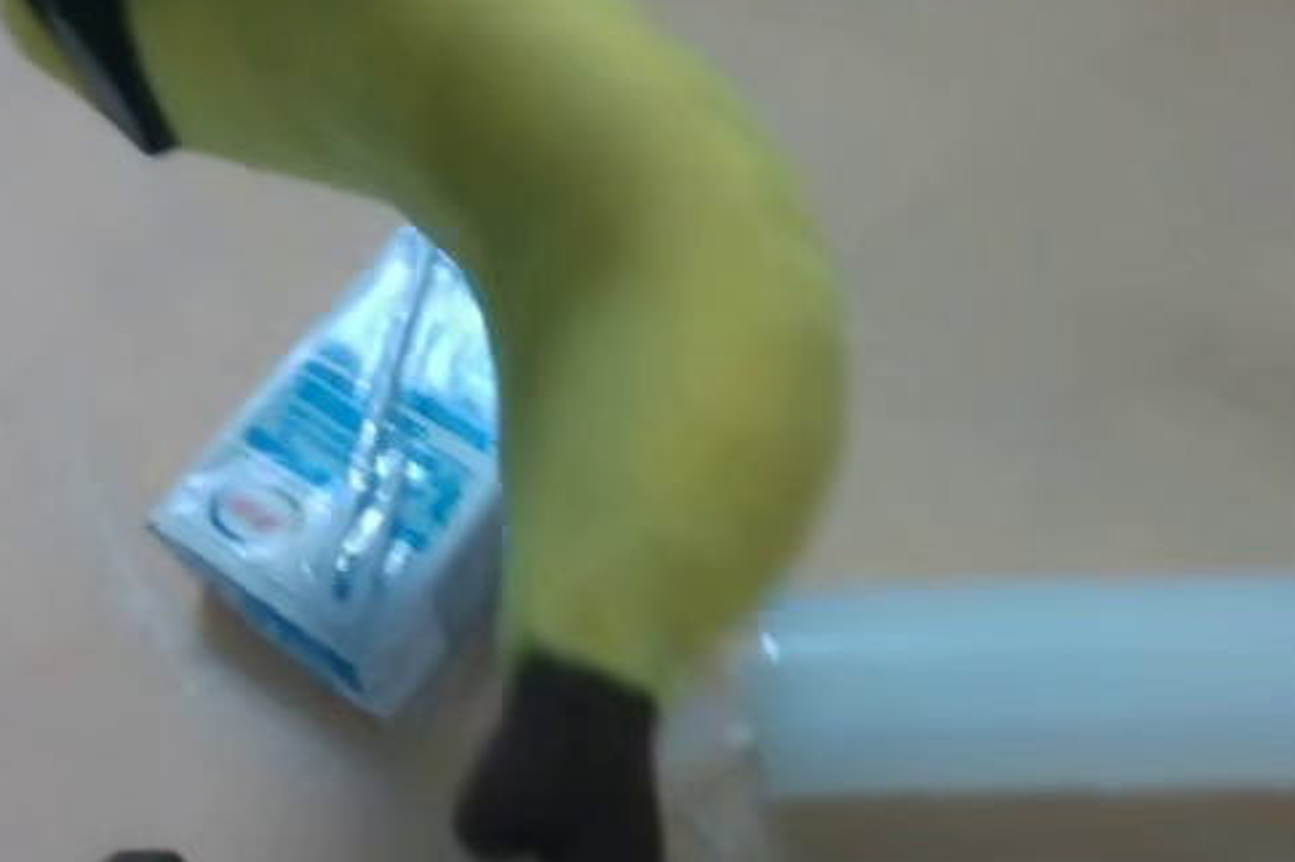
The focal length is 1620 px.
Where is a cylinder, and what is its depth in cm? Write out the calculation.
Location: (1288, 681)
Opposite edges: (1083, 582), (1090, 790)
Apparent span = sqrt((1090 - 1083)**2 + (790 - 582)**2) = 208 px
Actual span ~ 4.7 cm
Depth = focal length * actual span / apparent span = 1620 * 4.7 / 208 = 36.6 cm
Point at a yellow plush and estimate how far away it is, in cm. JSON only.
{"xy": [335, 30], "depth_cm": 22.5}
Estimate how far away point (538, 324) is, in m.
0.212
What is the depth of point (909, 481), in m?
0.426
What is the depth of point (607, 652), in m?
0.188
